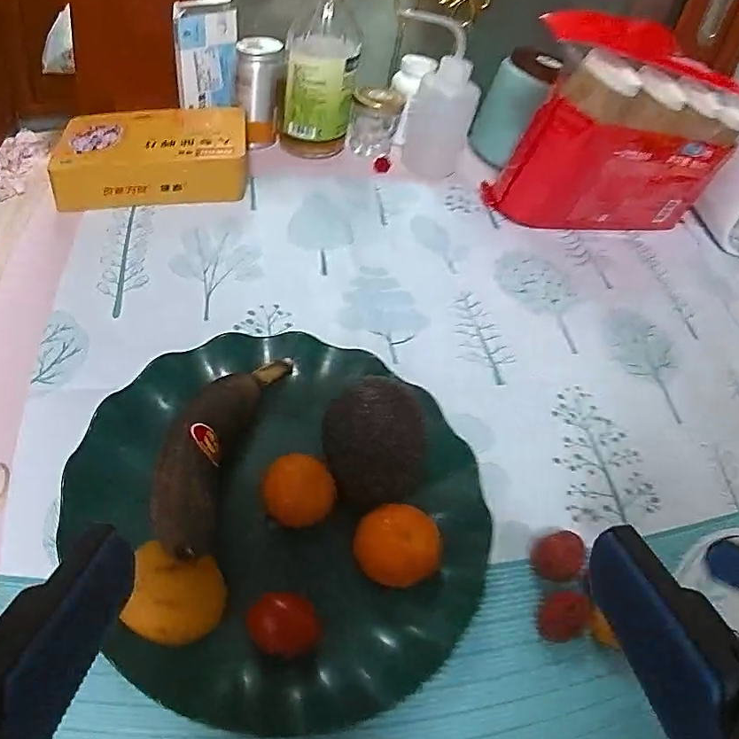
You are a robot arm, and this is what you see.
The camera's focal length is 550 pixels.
How much is the width of the dark avocado?
A. 6 cm B. 3 cm C. 4 cm

A. 6 cm

Estimate the true distance between the yellow tin at [147, 159] and the small tomato at [282, 624].
A. 38 cm B. 24 cm

A. 38 cm

Let me know the depth of the dark green scalloped plate.
A. 24 cm B. 11 cm

A. 24 cm

Between the blackened banana at [205, 458] and the yellow-orange fruit at [174, 595], how far is it?
A. 5 cm B. 7 cm

B. 7 cm

how far is the red package at [617, 148] from the dark green scalloped plate at [413, 671] in real life
A. 28 cm B. 45 cm

B. 45 cm

